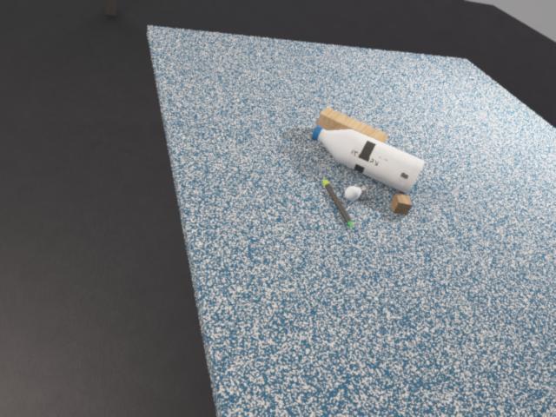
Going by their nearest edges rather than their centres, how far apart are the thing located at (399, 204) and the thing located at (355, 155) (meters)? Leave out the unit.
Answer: 0.020
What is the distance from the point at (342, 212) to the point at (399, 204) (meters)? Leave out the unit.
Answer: 0.111
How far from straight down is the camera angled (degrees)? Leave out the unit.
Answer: 49
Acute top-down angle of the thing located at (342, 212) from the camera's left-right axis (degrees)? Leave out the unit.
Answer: 71
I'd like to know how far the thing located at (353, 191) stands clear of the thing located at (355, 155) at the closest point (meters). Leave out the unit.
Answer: 0.044
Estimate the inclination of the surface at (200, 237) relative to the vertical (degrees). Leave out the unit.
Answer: 90
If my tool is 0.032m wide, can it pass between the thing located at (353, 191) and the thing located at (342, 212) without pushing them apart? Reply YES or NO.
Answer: NO
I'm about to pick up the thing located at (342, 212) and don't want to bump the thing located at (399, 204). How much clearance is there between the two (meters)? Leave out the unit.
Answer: 0.098
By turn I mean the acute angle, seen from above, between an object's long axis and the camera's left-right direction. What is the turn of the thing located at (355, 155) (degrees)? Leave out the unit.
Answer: 26
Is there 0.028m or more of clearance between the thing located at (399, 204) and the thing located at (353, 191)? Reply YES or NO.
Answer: YES
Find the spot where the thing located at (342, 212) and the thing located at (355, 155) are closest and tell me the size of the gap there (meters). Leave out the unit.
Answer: 0.063
